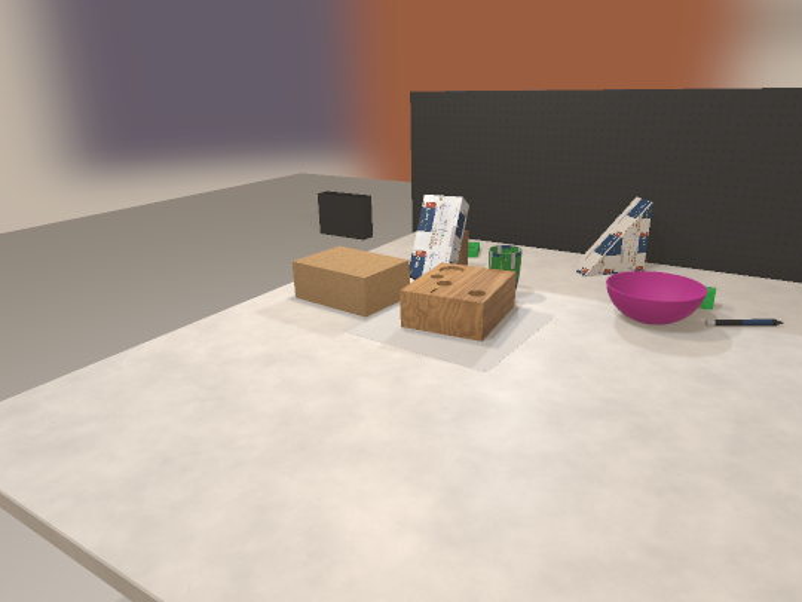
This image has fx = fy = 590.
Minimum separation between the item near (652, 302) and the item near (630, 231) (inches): 6
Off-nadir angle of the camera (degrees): 69
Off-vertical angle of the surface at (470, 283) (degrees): 89
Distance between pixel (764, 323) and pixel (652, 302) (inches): 8
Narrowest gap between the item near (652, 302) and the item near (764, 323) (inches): 1
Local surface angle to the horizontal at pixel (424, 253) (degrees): 60
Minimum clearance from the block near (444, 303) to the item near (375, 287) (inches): 2
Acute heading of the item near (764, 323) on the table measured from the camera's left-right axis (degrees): 3
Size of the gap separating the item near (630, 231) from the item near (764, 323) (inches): 12
